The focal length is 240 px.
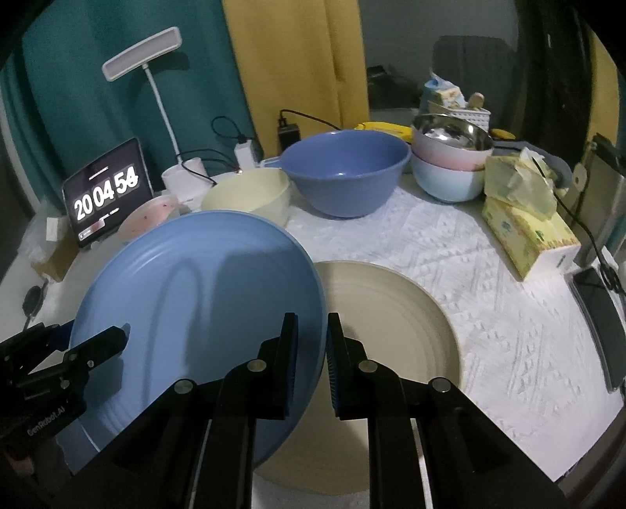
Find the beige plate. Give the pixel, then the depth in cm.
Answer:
(394,320), 18.9 cm

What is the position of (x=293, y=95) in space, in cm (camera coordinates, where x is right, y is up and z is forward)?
(-2.9, 28.4, 35.9)

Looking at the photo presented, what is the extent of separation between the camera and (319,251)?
0.275 metres

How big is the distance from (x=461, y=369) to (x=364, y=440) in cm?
8.2

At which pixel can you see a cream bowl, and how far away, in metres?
[249,195], 0.333 metres

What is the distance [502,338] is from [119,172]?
2.191 ft

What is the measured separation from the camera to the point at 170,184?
401 millimetres

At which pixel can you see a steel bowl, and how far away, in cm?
(450, 132), 26.6 cm

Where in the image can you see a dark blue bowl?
(344, 172)

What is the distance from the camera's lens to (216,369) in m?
0.124

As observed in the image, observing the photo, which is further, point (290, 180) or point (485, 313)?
point (290, 180)

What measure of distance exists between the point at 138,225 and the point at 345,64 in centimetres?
45.2

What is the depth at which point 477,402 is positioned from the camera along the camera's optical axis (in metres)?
0.125

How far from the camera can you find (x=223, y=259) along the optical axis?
170 mm

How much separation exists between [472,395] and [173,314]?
23.2 centimetres

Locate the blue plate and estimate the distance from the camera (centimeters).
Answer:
[203,298], 15.5 centimeters

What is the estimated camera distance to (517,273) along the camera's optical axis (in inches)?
7.53

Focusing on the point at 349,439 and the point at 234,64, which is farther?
the point at 234,64

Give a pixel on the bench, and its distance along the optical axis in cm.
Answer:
[489,313], 17.4 cm

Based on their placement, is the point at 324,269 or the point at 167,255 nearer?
the point at 167,255

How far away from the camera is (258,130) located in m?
0.408

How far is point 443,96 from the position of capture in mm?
290

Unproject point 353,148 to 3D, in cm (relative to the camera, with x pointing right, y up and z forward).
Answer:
(6.5, 16.0, 32.9)
